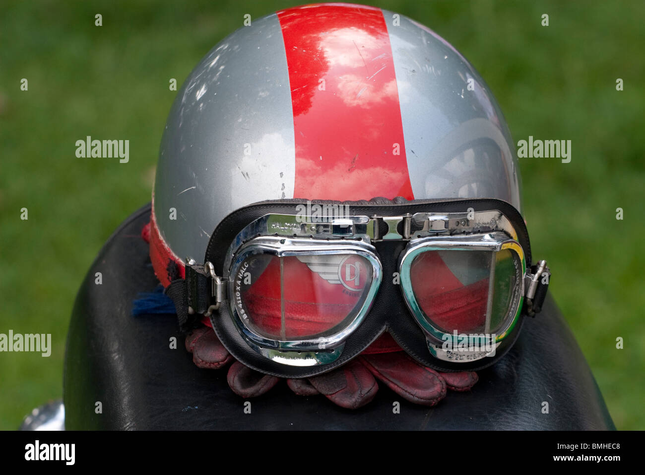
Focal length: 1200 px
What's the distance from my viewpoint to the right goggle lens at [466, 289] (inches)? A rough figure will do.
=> 25 in
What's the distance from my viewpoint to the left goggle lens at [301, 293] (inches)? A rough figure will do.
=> 25 in
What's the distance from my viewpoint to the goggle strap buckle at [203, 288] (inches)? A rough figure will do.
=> 25 in
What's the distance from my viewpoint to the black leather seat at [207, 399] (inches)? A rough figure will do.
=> 25 in
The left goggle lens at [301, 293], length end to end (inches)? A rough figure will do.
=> 3 in
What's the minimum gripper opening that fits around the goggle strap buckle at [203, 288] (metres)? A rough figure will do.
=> 0.02 m
